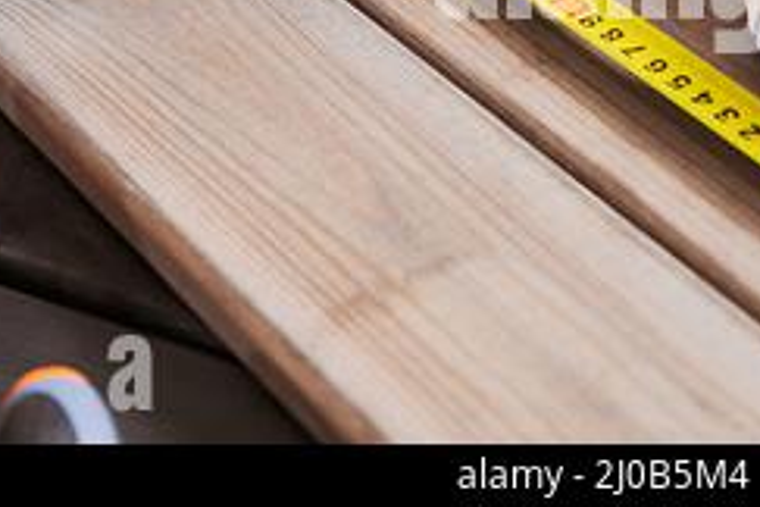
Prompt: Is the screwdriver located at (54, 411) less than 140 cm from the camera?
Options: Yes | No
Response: Yes

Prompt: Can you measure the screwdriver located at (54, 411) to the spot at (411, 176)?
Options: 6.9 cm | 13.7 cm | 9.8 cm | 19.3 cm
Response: 13.7 cm

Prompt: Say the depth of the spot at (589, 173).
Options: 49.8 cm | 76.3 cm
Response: 76.3 cm

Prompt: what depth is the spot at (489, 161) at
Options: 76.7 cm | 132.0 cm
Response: 76.7 cm

